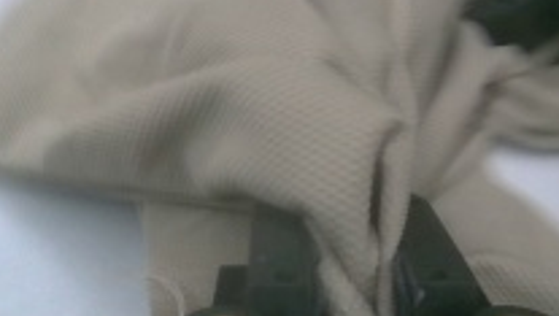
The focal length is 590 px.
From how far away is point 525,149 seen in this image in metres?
0.16

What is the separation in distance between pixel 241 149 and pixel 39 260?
2.88 inches

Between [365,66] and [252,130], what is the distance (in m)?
0.04

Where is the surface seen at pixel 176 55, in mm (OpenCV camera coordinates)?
(-20, -20, 118)

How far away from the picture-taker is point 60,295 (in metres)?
0.14

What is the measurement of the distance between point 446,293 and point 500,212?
6.5 centimetres

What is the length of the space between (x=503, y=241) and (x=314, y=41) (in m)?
0.06

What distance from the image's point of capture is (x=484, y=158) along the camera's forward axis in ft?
0.50

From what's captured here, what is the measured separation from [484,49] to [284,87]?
8.7 cm

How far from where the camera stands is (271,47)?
114 mm

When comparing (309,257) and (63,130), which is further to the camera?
(63,130)

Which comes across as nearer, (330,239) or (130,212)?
(330,239)

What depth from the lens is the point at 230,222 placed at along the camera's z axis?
0.11 meters

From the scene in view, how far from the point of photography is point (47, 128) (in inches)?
4.58

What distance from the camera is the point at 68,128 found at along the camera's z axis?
0.363 feet

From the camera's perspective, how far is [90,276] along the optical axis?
140mm

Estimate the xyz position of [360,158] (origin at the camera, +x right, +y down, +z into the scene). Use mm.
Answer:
(13, 0, 95)

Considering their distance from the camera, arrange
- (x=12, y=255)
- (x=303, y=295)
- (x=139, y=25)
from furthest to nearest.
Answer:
(x=12, y=255) → (x=139, y=25) → (x=303, y=295)

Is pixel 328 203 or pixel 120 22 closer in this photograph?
pixel 328 203

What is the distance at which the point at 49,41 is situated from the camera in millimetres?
128

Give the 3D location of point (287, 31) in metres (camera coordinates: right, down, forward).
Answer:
(0.002, -0.025, 0.118)

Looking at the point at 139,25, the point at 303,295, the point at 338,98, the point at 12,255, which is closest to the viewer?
the point at 303,295

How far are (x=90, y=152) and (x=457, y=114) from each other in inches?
3.57
